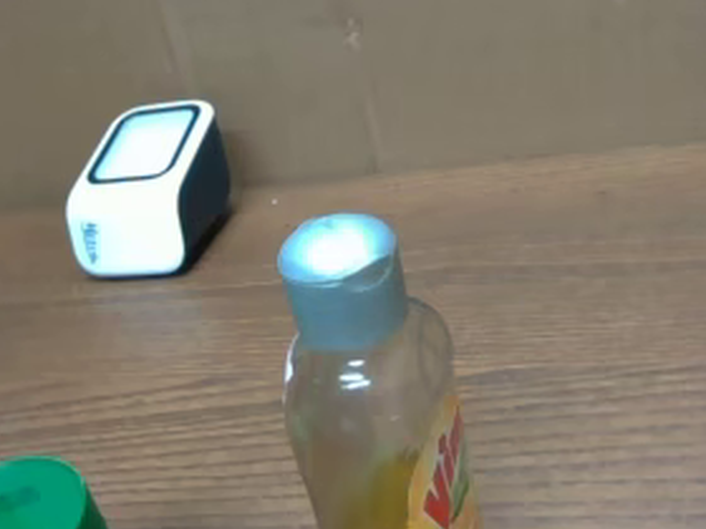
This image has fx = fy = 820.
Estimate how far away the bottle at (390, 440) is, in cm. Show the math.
Actual size ≈ 4.6 cm
Endpoints: (297, 460), (462, 426)
Size in the image = √((462 − 297)² + (460 − 426)²) = 168 px
Depth = focal length × actual size ÷ size in the image = 820 × 4.6 ÷ 168 = 22.5 cm
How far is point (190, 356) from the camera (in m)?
0.477
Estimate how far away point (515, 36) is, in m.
0.592
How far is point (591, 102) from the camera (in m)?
0.601
